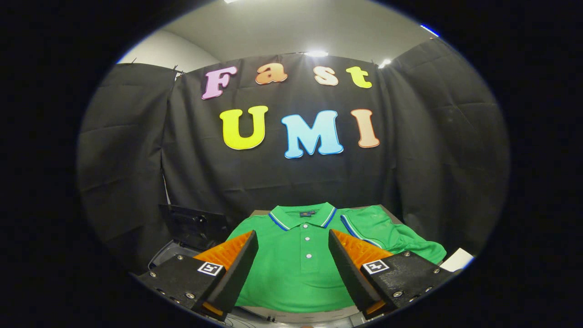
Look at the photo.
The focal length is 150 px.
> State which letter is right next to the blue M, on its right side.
The orange letter I is to the right of the blue M.
> camera distance: point (294, 222) less than point (243, 141)? True or false?
True
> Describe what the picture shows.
A fisheye view shows two gripper fingers in front of a garment laid out on a surface, with colourful letters on a black curtain behind it.
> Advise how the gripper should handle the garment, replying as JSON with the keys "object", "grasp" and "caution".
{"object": "green polo shirt", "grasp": "pinch a fold of fabric at a sleeve or hem", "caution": "lift slowly and avoid pulling on the buttons"}
> Is it point (317, 124) or the polo shirt @ (296, 269) that's farther from the camera?
Point (317, 124)
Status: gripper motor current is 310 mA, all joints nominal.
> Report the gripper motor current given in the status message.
310 mA
